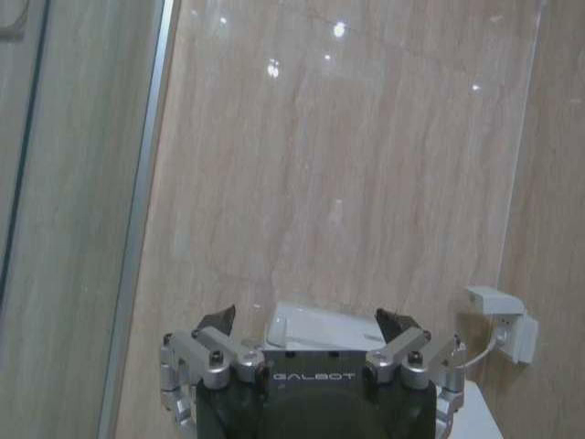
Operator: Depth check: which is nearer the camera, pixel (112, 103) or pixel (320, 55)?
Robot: Going with pixel (112, 103).
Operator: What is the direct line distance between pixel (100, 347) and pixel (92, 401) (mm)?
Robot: Roughly 100 millimetres in a straight line.
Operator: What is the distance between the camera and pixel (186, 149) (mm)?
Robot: Somewhere near 805 millimetres.
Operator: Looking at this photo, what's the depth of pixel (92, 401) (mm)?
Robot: I'd say 745 millimetres.
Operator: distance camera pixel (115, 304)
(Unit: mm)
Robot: The camera is 766 millimetres from pixel (115, 304).
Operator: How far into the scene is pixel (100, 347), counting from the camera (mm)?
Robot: Somewhere near 751 millimetres.
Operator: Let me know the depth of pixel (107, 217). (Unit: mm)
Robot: I'd estimate 722 millimetres.
